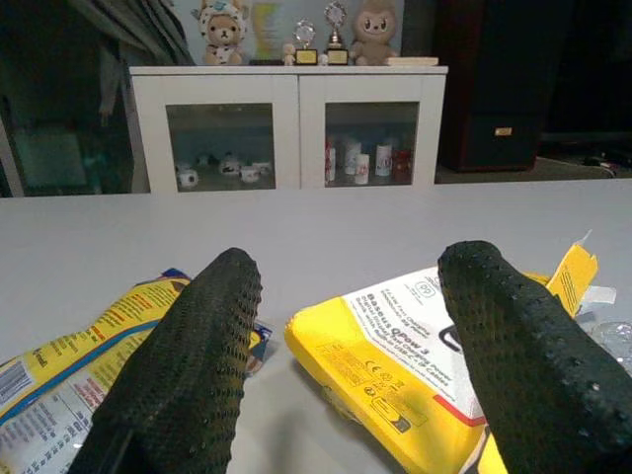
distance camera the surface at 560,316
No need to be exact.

7cm

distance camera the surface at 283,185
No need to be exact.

103cm

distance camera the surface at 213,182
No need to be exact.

106cm

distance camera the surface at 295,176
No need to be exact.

102cm

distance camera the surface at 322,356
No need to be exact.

20cm

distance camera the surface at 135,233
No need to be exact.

45cm

